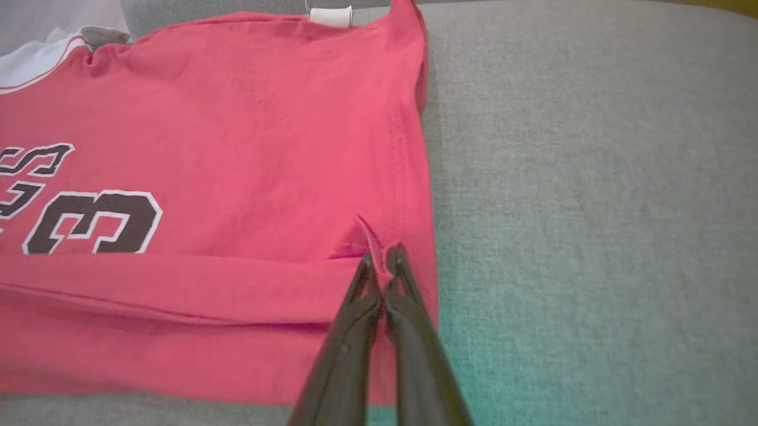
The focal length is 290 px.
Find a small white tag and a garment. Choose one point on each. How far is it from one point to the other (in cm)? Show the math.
Small white tag: at (327, 16), depth ≈ 19.1 cm
Garment: at (214, 167), depth ≈ 15.3 cm
Offset in the image plane ≈ 12.2 cm
Depth offset = 19.1 - 15.3 = 3.8 cm
Straight-line distance = √(offset in the image plane² + depth offset²) = √(12.2² + 3.8²) = 12.8 cm
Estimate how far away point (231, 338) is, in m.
0.119
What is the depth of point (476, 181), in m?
0.146
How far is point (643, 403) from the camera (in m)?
0.111
